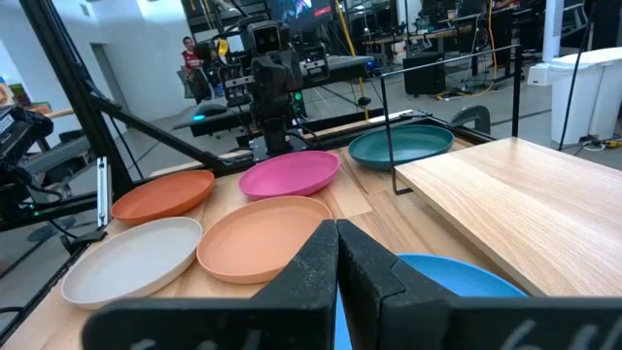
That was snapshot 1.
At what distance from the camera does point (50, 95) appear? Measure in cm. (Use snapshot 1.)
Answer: about 352.2 centimeters
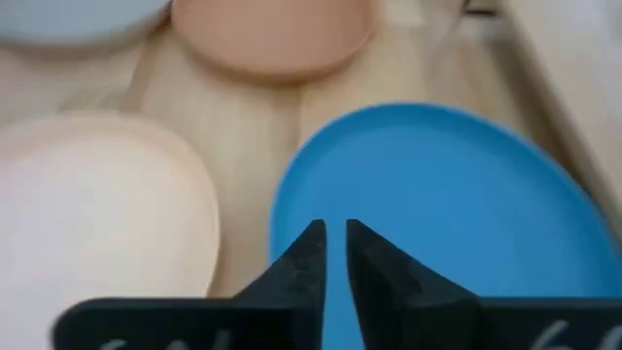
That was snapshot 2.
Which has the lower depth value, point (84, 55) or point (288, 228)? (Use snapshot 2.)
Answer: point (288, 228)
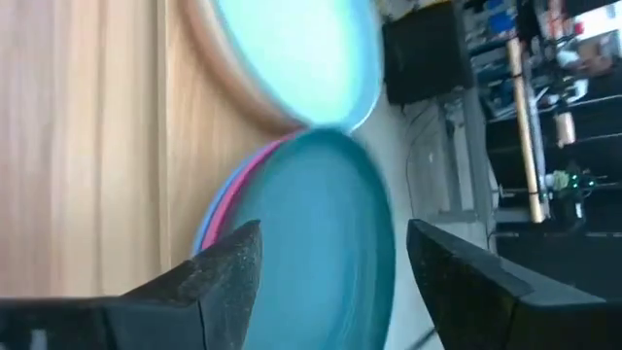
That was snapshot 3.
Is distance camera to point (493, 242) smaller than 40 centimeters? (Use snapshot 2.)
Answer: yep
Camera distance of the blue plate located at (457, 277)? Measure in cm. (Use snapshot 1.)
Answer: about 27.4 centimeters
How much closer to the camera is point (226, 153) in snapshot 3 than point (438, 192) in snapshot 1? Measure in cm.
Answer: 16.6 centimeters
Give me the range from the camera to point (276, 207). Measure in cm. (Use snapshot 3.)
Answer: about 19.5 centimeters
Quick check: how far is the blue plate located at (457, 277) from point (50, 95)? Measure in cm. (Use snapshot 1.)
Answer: about 457.5 centimeters
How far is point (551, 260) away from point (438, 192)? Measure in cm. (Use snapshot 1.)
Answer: about 13.8 centimeters
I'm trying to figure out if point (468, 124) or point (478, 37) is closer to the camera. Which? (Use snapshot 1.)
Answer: point (468, 124)
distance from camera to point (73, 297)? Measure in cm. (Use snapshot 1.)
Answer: about 38.3 centimeters
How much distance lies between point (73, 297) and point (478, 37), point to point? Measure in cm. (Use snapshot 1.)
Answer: about 431.1 centimeters
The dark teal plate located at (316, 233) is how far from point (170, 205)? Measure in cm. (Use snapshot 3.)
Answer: about 10.0 centimeters
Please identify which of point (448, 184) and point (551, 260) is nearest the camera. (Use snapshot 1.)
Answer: point (551, 260)
